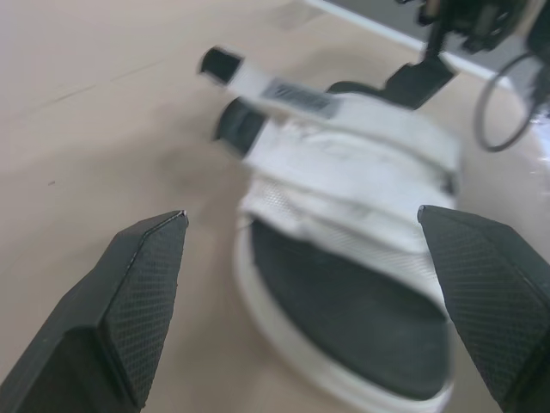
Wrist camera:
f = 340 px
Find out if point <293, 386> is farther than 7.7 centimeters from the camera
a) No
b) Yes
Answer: b)
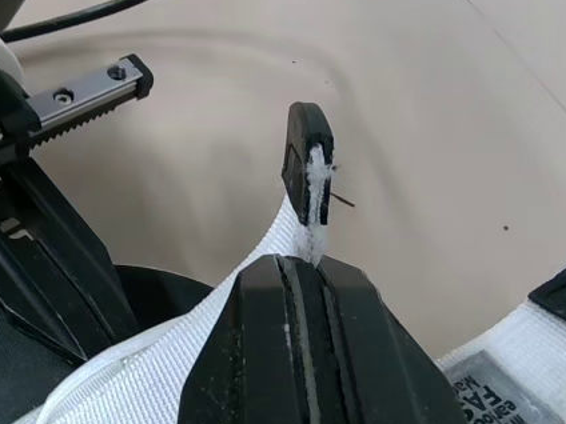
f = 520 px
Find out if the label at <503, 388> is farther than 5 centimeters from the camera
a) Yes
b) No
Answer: a)
